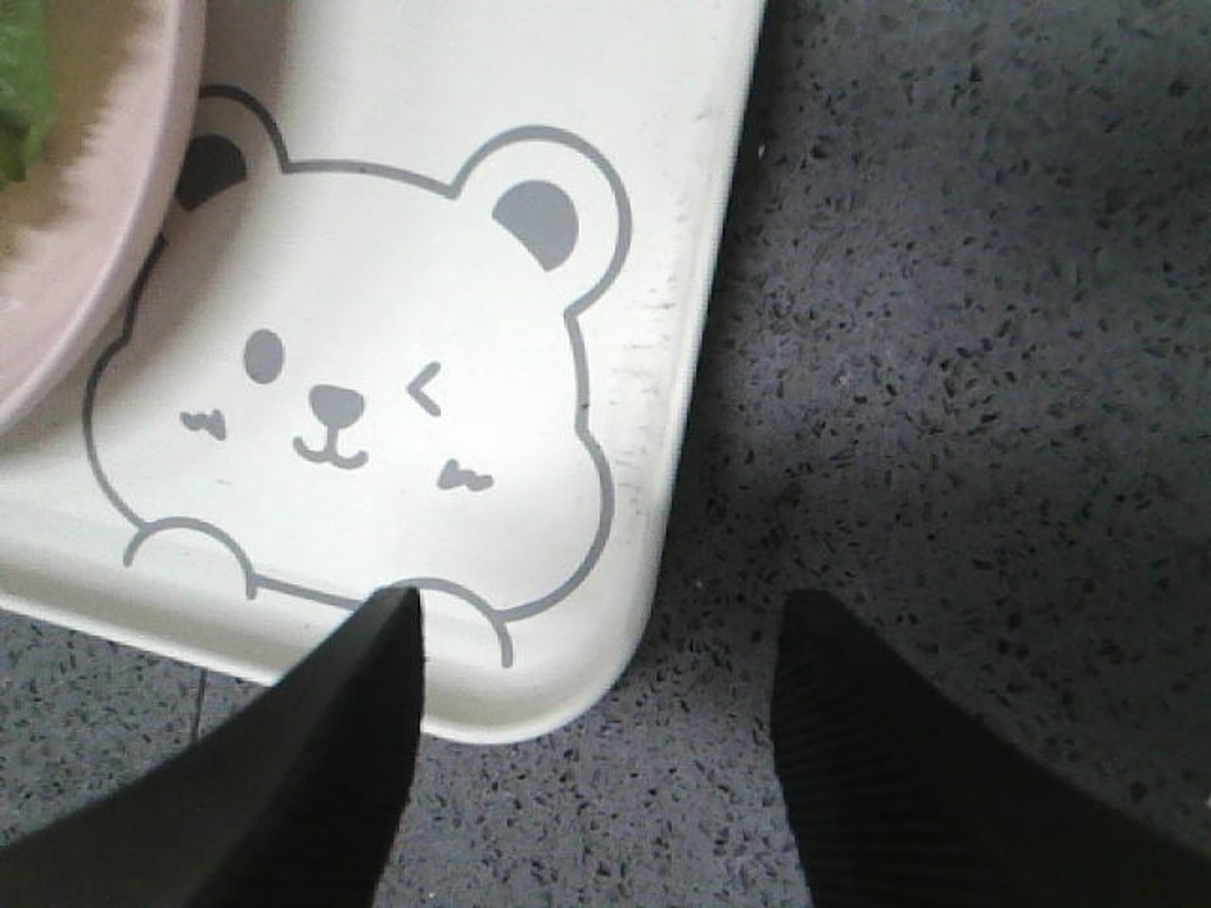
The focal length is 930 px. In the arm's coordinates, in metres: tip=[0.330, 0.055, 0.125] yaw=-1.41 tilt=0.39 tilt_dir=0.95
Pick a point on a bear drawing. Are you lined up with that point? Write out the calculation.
Bear drawing: pixel (362, 405)
Spot straight below the gripper: (680, 567)
Error right in the picture ~ -0.063 m
Error up in the picture ~ 0.026 m
Picture right, in the arm's axes = (cos(yaw), sin(yaw)) = (cos(-1.41), sin(-1.41)) = (0.160, -0.987)
Picture up, in the arm's axes = (-sin(yaw), cos(yaw)) = (0.987, 0.160)
Move = error right * picture right + error up * picture up = -0.063 * (0.160, -0.987) + 0.026 * (0.987, 0.160) = (0.016, 0.066) m
Target = tip + move = (0.330, 0.055) + (0.016, 0.066) = (0.346, 0.121) m
Length of the move = sqrt(0.016**2 + 0.066**2) = 0.068 m
Lined up (within 0.02 m)? 0.068 >= 0.02, so no
